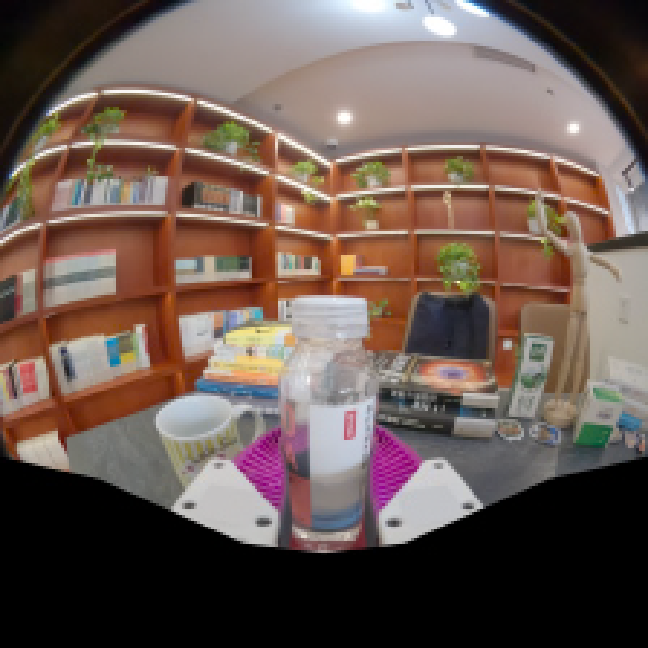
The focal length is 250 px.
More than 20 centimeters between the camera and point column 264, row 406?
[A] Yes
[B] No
[A] Yes
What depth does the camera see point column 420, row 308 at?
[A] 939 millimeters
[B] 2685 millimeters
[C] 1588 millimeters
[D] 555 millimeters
[A] 939 millimeters
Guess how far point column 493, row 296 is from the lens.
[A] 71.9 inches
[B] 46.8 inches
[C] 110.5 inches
[A] 71.9 inches
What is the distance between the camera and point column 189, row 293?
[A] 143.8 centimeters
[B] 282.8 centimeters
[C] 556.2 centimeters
[A] 143.8 centimeters
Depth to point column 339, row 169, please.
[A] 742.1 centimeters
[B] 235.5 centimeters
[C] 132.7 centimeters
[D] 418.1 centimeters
[B] 235.5 centimeters
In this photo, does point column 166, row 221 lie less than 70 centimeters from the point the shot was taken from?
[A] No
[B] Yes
[A] No
